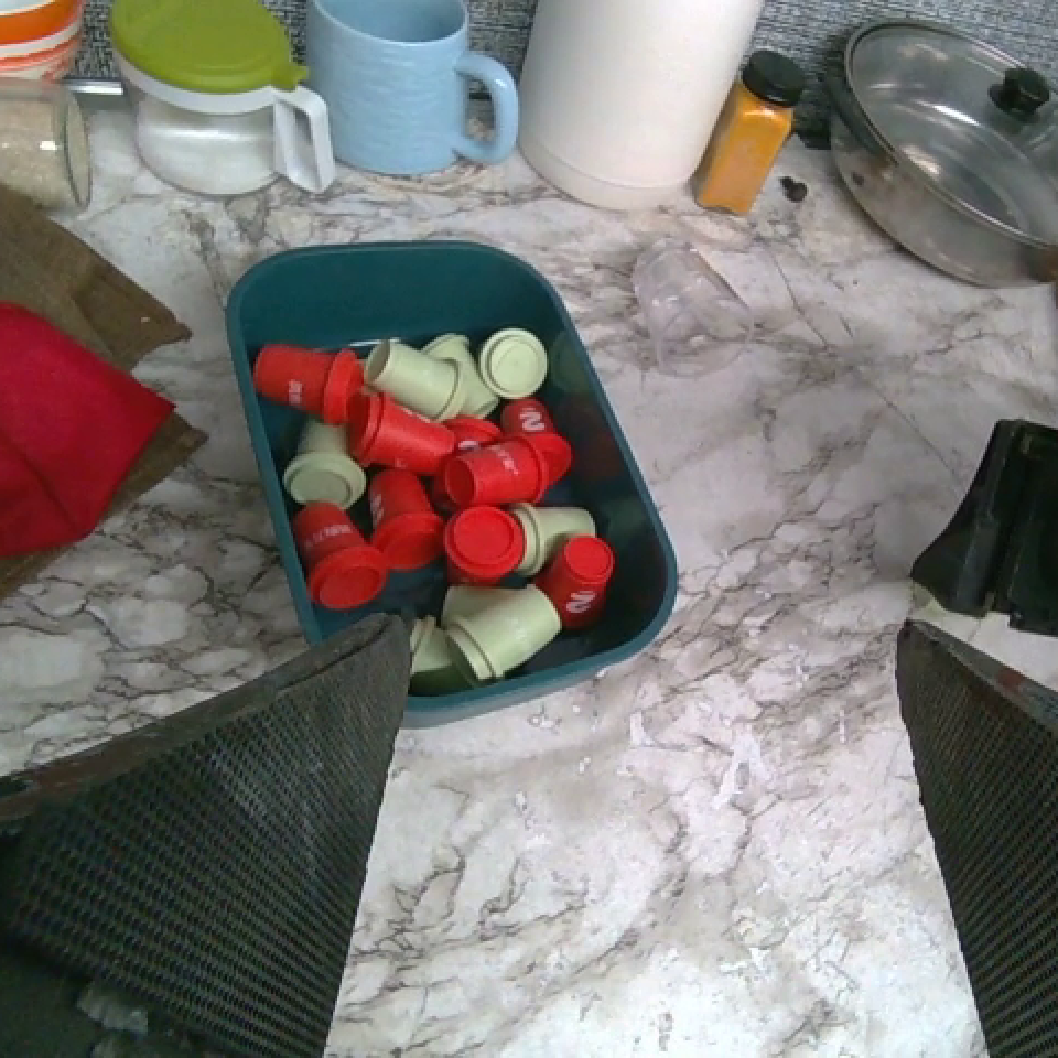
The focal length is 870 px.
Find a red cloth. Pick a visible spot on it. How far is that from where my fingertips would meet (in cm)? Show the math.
Where the fingertips would meet: pixel (622, 636), depth ≈ 15.0 cm
Red cloth: pixel (54, 424), depth ≈ 37.3 cm
Forward = object depth − fingertip depth = 37.3 − 15.0 = 22.3 cm
Right of the fingertips ≈ -25.8 cm
Down from the fingertips ≈ -6.5 cm
Distance = √(forward² + right² + down²) = √(22.3² + (-25.8)² + (-6.5)²) = 34.7 cm
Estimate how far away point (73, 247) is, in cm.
39.7
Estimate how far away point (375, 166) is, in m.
0.532
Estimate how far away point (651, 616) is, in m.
0.382
